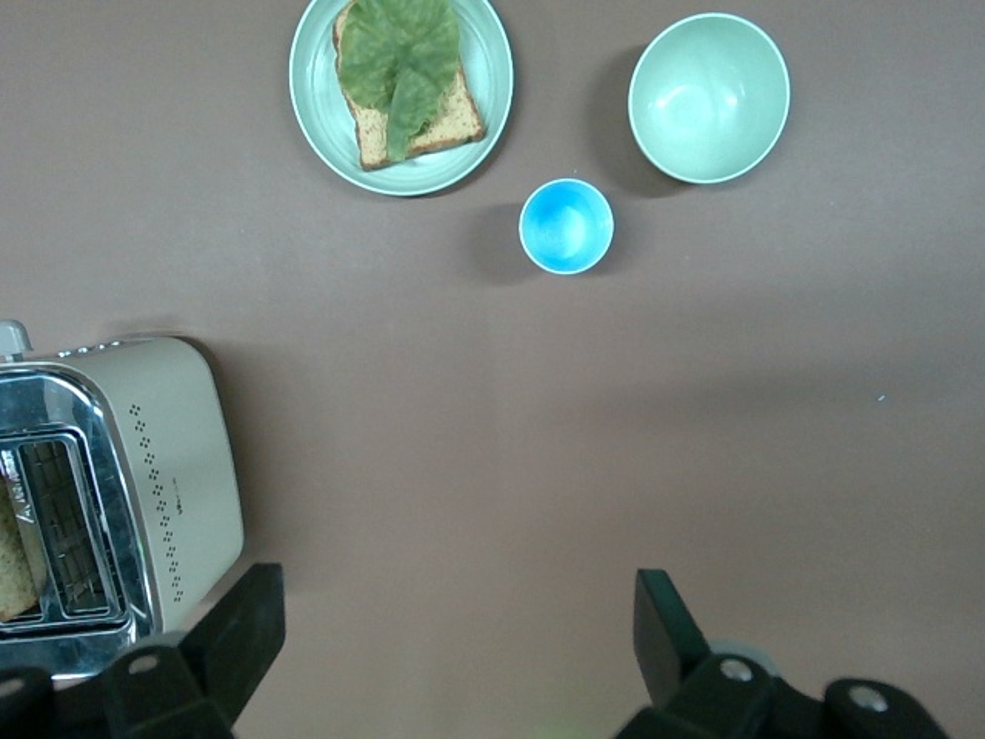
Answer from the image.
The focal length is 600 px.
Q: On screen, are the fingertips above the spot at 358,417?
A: No.
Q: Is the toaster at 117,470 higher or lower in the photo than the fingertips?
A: The toaster at 117,470 is higher in the photo.
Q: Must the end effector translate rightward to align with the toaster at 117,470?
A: No
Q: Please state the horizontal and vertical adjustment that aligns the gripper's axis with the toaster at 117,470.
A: Move the gripper 26.9 centimeters to the left and 3.1 centimeters down.
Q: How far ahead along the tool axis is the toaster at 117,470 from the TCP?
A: The toaster at 117,470 is 26.9 centimeters ahead.
